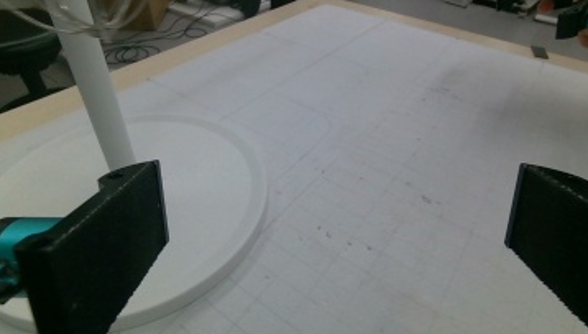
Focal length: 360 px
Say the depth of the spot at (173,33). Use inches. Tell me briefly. The spot at (173,33) has a depth from the camera of 88.3 inches.
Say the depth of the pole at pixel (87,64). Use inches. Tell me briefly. The pole at pixel (87,64) has a depth from the camera of 7.9 inches.
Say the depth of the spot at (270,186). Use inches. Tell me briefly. The spot at (270,186) has a depth from the camera of 11.7 inches.
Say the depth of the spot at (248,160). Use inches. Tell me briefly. The spot at (248,160) has a depth from the camera of 12.1 inches.
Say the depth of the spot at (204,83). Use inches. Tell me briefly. The spot at (204,83) has a depth from the camera of 16.7 inches.
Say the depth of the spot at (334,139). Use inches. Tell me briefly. The spot at (334,139) has a depth from the camera of 13.8 inches.
